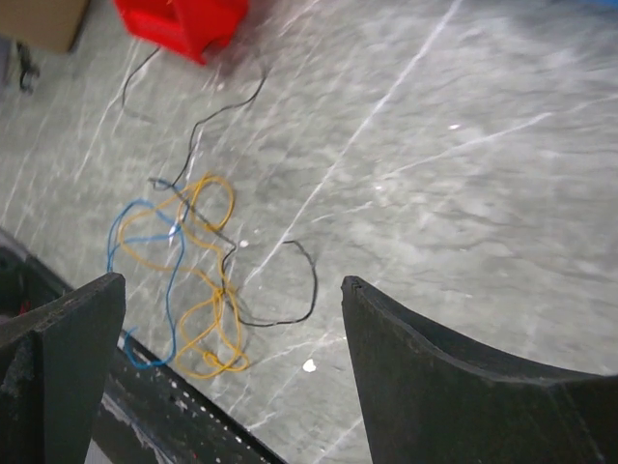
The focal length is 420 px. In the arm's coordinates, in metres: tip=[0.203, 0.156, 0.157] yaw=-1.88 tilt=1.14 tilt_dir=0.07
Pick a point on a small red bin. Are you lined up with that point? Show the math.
Small red bin: pixel (187, 24)
Going straight down, the gripper lands at: (390, 283)
Offset right in the picture ~ -0.126 m
Offset up in the picture ~ 0.198 m
Picture right, in the arm's axes = (cos(yaw), sin(yaw)) = (cos(-1.88), sin(-1.88)) = (-0.304, -0.953)
Picture up, in the arm's axes = (-sin(yaw), cos(yaw)) = (0.953, -0.304)
Move = offset right * picture right + offset up * picture up = -0.126 * (-0.304, -0.953) + 0.198 * (0.953, -0.304) = (0.227, 0.060) m
Target = tip + move = (0.203, 0.156) + (0.227, 0.060) = (0.430, 0.216) m
Length of the move = sqrt(0.227**2 + 0.060**2) = 0.235 m
Lined up (within 0.02 m)? 0.235 >= 0.02, so no
